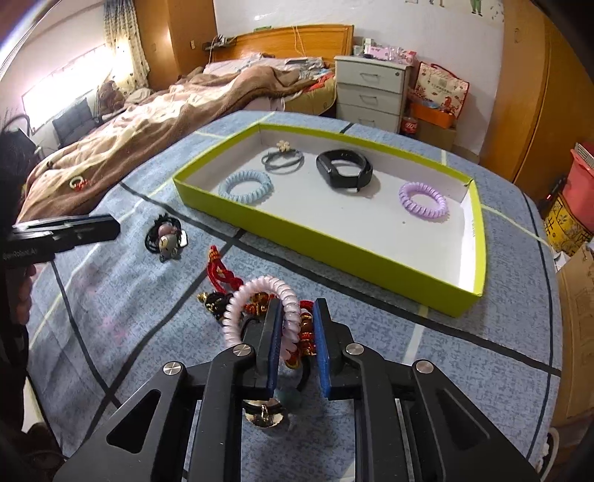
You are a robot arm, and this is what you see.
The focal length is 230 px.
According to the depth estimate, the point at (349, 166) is 24 cm from the camera.
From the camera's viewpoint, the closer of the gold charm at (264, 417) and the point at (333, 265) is the gold charm at (264, 417).
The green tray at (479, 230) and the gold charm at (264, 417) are 20 cm apart.
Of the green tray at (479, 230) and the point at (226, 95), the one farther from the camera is the point at (226, 95).
